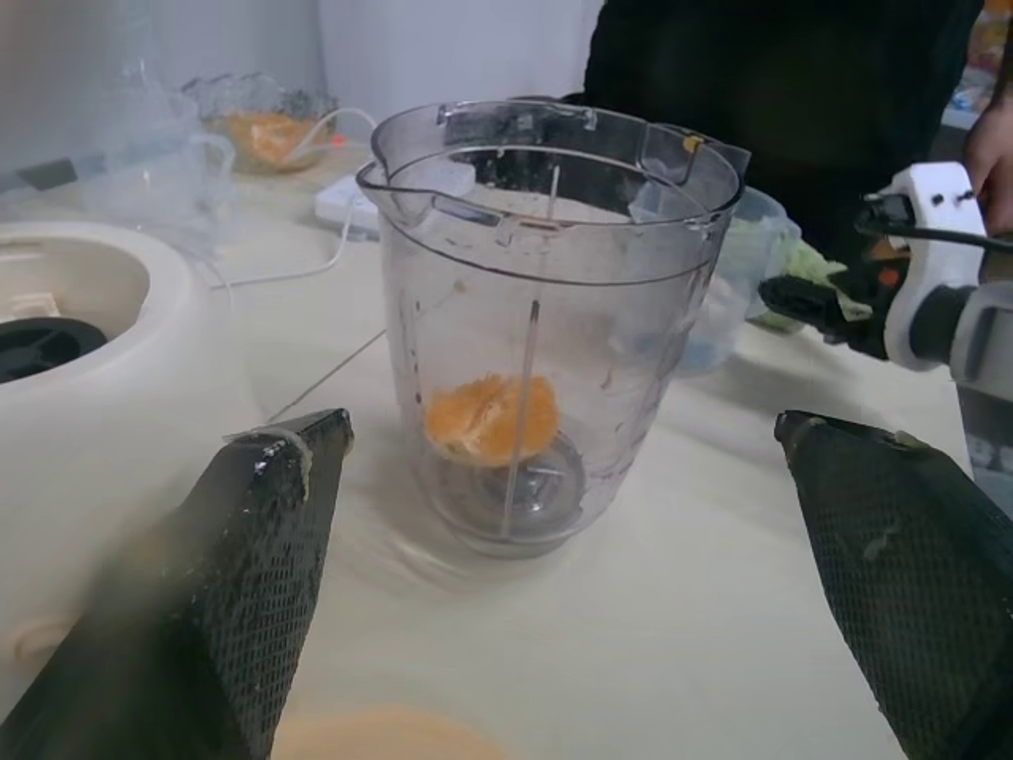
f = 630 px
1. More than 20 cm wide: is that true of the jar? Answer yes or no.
No.
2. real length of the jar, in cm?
I make the jar about 18.3 cm.
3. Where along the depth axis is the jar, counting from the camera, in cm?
About 18.8 cm.
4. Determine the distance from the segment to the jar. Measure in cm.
I get 5.0 cm.
